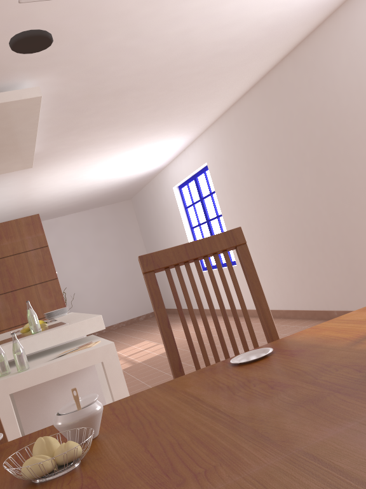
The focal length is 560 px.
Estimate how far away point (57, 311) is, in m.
5.645
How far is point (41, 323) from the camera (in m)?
4.484
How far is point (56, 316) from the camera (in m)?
5.645
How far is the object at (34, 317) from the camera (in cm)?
393.9
